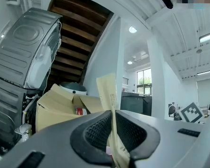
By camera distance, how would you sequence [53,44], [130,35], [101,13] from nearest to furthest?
1. [53,44]
2. [101,13]
3. [130,35]

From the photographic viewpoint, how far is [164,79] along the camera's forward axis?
38.67 inches

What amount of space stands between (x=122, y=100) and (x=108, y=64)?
554 mm

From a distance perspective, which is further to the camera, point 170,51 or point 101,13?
point 170,51

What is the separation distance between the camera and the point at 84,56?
1747mm

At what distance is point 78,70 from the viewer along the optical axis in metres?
2.051

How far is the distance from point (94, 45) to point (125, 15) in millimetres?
905

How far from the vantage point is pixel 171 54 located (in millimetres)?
1939

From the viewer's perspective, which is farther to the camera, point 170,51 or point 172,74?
point 172,74

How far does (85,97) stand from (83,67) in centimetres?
136.1

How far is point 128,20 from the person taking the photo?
101.9 centimetres

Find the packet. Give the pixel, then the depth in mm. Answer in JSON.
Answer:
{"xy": [111, 98], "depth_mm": 119}

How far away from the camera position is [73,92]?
1148 mm

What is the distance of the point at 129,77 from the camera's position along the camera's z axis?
503.4 centimetres

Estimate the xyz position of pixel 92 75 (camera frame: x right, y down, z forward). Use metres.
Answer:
(-0.275, -0.182, 1.570)

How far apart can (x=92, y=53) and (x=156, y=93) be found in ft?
5.162

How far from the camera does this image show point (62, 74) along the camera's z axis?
1998 mm

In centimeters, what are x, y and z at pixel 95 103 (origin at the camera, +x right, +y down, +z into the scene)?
(-8.4, 17.8, 62.6)
